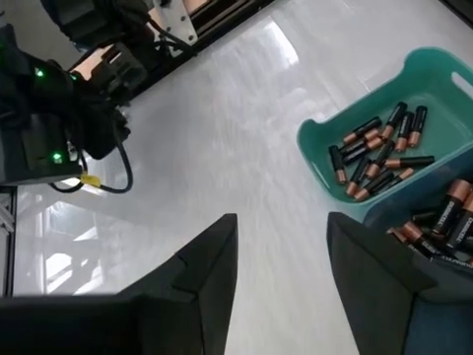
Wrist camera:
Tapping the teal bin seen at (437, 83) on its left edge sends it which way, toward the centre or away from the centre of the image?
away from the centre

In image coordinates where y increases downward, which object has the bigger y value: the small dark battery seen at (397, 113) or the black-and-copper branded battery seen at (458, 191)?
the black-and-copper branded battery

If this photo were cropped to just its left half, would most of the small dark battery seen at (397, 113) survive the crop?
no

